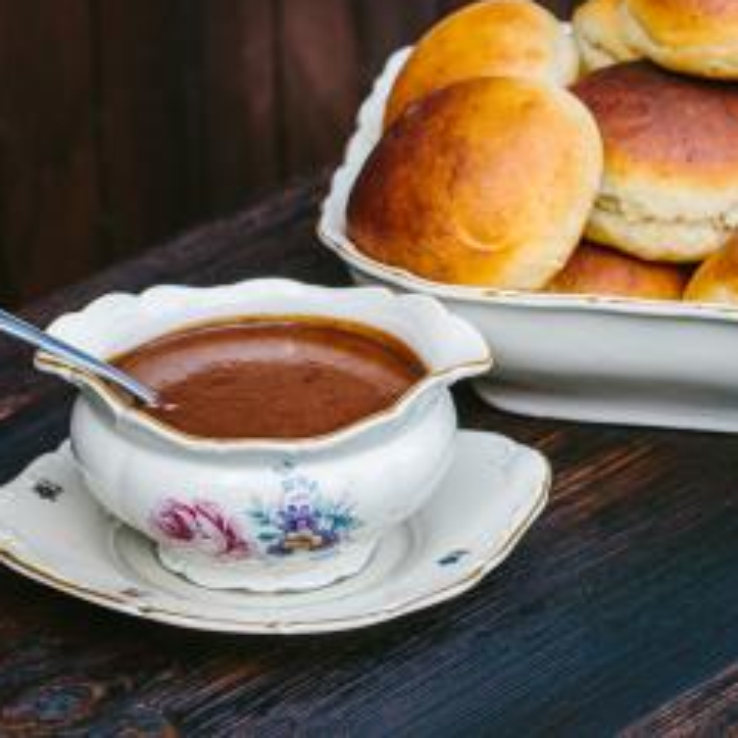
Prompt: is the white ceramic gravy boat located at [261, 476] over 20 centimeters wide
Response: No.

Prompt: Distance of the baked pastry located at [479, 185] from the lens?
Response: Roughly 124.1 centimeters.

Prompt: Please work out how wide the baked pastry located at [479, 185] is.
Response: I'd estimate 9.1 centimeters.

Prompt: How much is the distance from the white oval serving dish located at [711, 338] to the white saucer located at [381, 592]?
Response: 16.3 centimeters

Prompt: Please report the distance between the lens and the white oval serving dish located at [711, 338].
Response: Around 123.2 centimeters.

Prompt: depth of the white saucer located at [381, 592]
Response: Roughly 114.2 centimeters.

